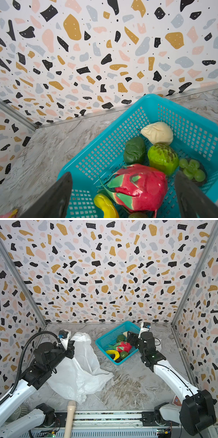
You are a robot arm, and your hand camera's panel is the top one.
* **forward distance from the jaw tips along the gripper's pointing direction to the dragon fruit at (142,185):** 8 cm
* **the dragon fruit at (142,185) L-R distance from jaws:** 4 cm right
